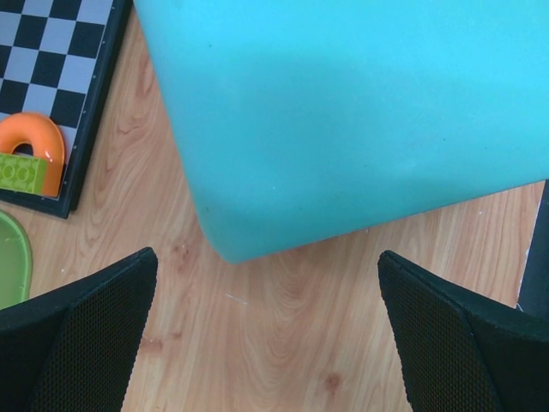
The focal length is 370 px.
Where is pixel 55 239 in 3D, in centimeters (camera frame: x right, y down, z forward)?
(-22.4, 3.4, 37.1)

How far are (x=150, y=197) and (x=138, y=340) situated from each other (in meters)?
0.24

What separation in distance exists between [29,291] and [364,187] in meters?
0.38

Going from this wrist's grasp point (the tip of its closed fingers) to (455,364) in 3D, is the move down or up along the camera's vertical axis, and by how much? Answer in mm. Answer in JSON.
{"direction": "down", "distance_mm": 18}

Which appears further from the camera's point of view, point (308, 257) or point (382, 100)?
point (308, 257)

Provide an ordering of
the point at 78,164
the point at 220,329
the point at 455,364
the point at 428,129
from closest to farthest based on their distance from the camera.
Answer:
the point at 455,364
the point at 428,129
the point at 220,329
the point at 78,164

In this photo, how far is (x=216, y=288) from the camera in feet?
1.08

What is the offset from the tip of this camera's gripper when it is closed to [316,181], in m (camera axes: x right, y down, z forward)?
(0.018, -0.029, -0.016)

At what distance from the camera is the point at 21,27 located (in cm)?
38.1

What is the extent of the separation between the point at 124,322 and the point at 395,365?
9.46 inches

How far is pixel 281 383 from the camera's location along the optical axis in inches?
12.08

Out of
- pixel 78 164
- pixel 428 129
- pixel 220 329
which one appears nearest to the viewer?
pixel 428 129

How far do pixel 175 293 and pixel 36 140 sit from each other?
19.8cm

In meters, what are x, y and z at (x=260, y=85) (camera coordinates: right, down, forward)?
(-0.005, -0.045, 0.138)

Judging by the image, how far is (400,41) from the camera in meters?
0.14

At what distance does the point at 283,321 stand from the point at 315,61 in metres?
0.23

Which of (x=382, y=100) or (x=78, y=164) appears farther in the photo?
(x=78, y=164)

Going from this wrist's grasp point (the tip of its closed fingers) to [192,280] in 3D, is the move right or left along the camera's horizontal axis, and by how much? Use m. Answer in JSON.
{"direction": "left", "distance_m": 0.071}

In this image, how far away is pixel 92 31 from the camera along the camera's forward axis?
0.36m

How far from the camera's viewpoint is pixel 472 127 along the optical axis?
0.432 feet

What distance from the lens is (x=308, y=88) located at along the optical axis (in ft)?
0.45

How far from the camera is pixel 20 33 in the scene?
0.38 metres

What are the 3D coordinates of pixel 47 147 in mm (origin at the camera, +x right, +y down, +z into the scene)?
(-215, -56, 344)

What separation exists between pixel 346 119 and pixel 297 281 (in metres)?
0.20

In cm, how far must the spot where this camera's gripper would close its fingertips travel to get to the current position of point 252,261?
17.7

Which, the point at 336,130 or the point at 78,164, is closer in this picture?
the point at 336,130

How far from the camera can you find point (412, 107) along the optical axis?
0.434 ft
